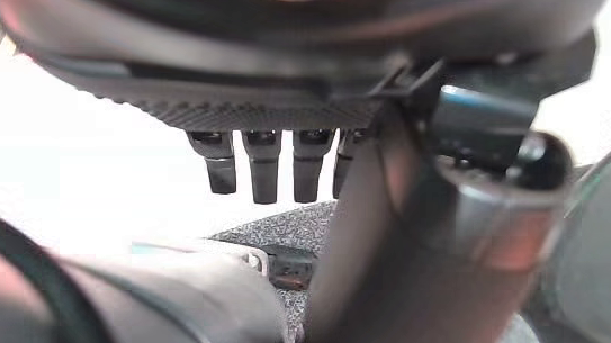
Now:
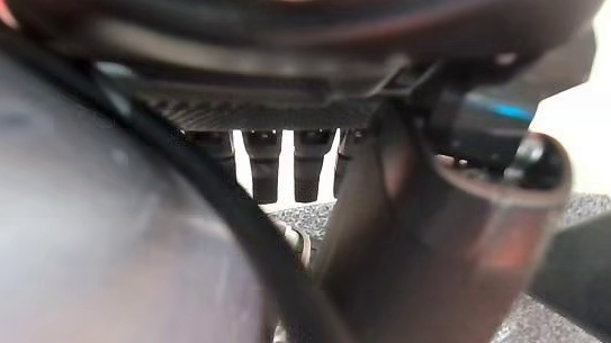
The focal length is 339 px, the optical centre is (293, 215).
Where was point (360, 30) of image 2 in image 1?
on the gripper
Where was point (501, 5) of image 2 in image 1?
on the gripper
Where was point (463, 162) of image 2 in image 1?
on the gripper
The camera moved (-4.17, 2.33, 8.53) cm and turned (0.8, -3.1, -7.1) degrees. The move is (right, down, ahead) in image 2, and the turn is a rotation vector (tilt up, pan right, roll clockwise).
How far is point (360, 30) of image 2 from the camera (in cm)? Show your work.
Same point in image 1: it moves with the camera, so can't triangulate
Depth by eye ≈ 5.0 cm
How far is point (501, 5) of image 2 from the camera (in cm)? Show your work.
Same point in image 1: it moves with the camera, so can't triangulate
Depth by eye ≈ 4.8 cm
